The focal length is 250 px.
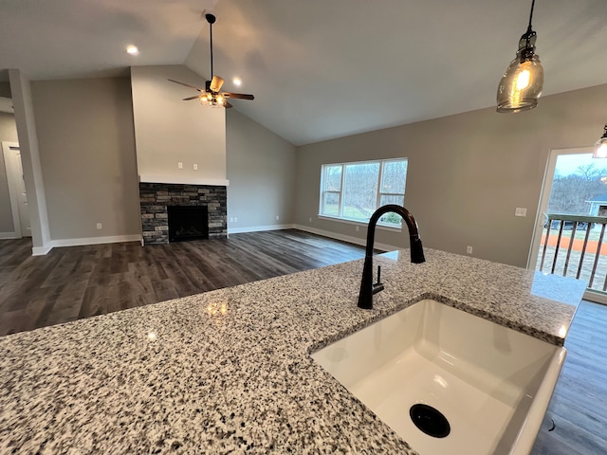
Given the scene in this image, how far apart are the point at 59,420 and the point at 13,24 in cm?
467

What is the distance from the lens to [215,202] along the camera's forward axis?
5773 mm

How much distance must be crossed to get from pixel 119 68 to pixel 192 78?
4.05 ft

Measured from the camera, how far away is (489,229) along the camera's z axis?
3.79 metres

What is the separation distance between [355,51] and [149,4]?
257 centimetres

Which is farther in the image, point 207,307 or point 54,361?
point 207,307

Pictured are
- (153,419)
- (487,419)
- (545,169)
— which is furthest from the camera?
(545,169)

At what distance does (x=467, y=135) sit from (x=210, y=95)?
12.8ft

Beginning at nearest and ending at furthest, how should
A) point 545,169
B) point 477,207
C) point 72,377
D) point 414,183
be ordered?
point 72,377, point 545,169, point 477,207, point 414,183

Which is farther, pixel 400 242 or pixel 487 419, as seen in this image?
pixel 400 242

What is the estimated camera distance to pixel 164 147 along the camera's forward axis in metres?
5.04

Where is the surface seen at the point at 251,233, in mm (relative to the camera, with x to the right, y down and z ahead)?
(-1359, 162, 6645)

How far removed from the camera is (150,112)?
4797 millimetres

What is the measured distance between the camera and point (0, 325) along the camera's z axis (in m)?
2.26

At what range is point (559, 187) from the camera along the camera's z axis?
10.7 ft

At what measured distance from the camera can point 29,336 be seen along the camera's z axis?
0.70 metres

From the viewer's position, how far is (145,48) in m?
4.05

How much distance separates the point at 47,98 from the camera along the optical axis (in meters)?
4.40

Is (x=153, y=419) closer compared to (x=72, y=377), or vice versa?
(x=153, y=419)

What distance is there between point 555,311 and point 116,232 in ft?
21.1

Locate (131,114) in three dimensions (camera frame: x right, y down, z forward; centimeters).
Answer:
(-343, -226, 504)

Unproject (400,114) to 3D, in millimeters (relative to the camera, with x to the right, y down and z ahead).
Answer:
(1703, -1985, 4426)

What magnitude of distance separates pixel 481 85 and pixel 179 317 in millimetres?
4255
